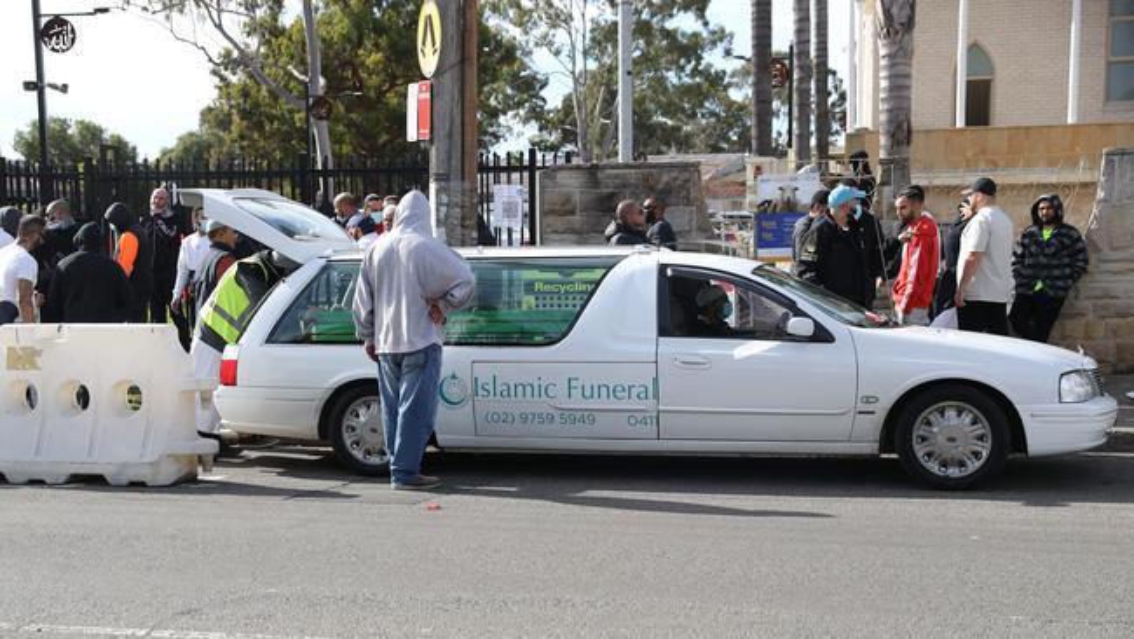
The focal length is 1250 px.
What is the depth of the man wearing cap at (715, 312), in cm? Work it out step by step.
Opposite edges: (712, 283), (712, 335)
Actual span ≈ 33.6 cm
Apparent span = 335 - 283 = 52 px
Distance from the camera = focal length · actual span / apparent span = 1250 · 33.6 / 52 = 807.7 cm
